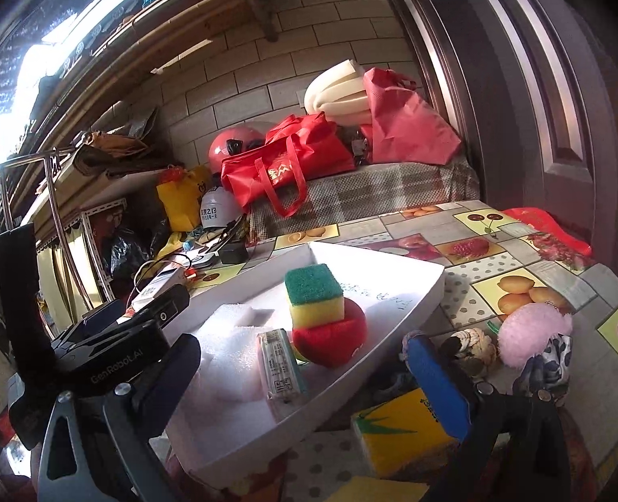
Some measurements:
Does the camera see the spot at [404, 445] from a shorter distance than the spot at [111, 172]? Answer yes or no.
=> Yes.
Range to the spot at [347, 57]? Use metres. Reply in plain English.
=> That's 0.841 metres.
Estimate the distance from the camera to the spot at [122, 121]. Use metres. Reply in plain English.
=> The spot at [122, 121] sits about 1.001 metres away.
